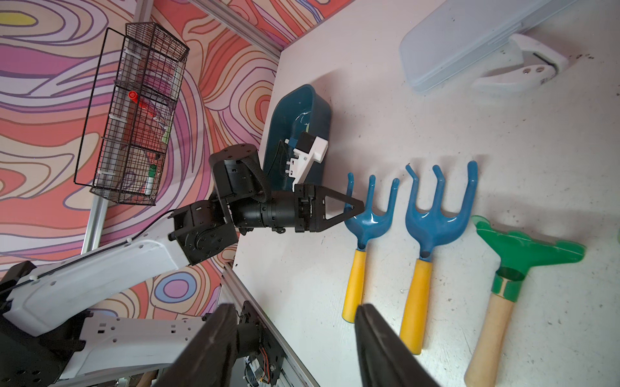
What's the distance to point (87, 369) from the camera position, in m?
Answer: It's about 0.306 m away.
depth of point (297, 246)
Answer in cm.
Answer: I'd estimate 48.2 cm.
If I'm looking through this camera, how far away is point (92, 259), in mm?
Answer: Maybe 265 mm.
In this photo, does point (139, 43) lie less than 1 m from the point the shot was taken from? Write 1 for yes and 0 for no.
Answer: 1
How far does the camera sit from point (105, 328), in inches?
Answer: The depth is 12.8 in.
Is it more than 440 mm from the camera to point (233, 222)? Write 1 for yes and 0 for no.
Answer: 0
